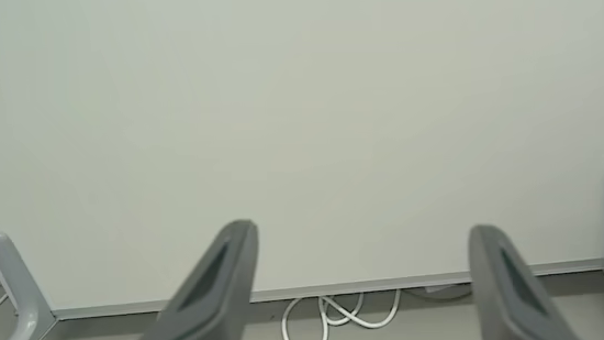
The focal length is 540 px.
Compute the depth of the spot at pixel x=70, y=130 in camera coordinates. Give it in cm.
81.2 cm or so.
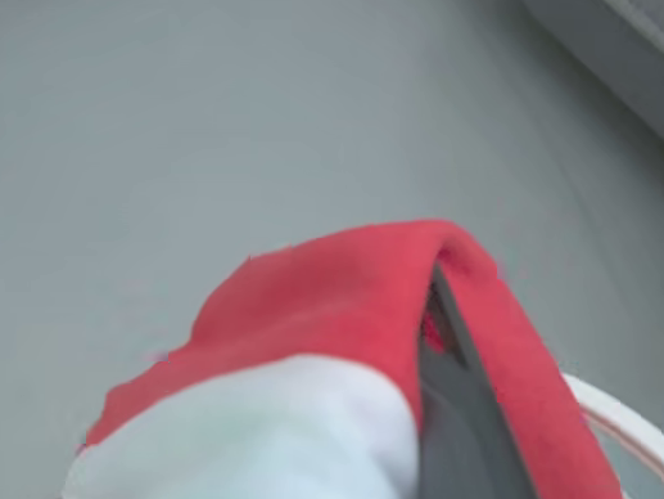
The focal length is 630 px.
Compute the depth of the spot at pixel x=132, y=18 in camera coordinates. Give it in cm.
48.5 cm or so.
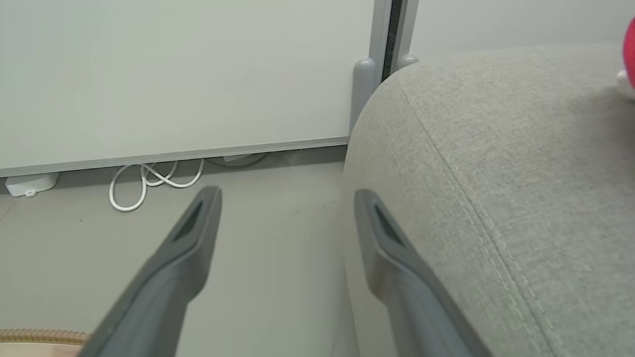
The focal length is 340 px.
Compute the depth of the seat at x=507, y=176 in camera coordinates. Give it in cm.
19.6 cm or so.
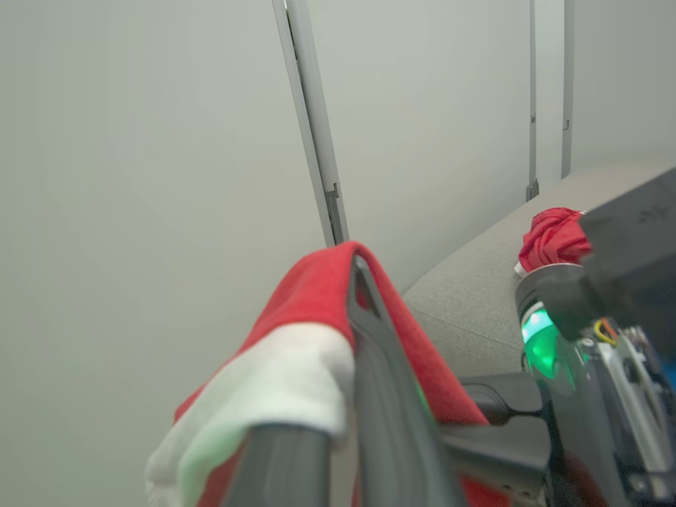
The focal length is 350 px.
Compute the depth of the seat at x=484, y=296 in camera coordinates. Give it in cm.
51.2 cm or so.
